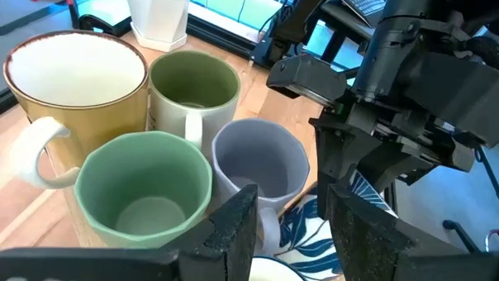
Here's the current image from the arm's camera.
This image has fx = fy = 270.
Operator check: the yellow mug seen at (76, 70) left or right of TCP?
Left.
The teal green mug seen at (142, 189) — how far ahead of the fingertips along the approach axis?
128 millimeters.
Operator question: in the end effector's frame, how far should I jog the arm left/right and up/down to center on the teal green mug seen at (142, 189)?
129 millimeters left and 69 millimeters down.
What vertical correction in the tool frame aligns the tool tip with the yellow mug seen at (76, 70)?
40 millimeters up.
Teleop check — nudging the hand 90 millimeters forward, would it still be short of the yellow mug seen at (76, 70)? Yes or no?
Yes.
